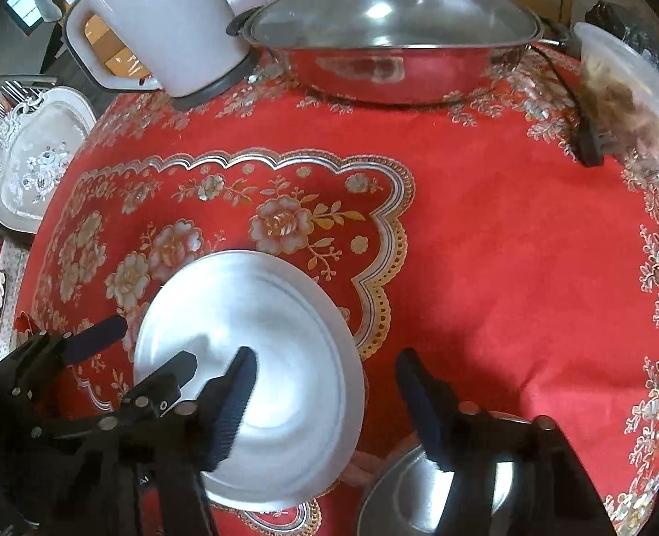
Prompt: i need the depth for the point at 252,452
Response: 13.5 centimetres

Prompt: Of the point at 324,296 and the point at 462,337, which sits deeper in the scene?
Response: The point at 462,337

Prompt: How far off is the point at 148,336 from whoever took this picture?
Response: 13.5 centimetres

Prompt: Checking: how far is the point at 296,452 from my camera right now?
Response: 12.7 centimetres

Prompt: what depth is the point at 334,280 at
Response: 17.1 centimetres

